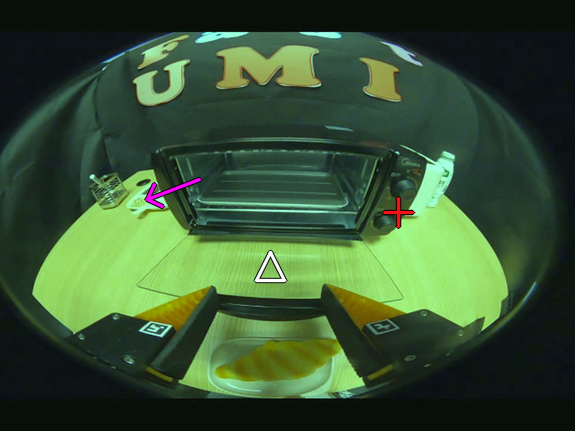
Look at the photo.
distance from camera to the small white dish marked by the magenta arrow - 43 cm
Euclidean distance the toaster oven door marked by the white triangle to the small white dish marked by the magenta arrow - 39 cm
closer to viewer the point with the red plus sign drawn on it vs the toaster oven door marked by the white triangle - the point with the red plus sign drawn on it
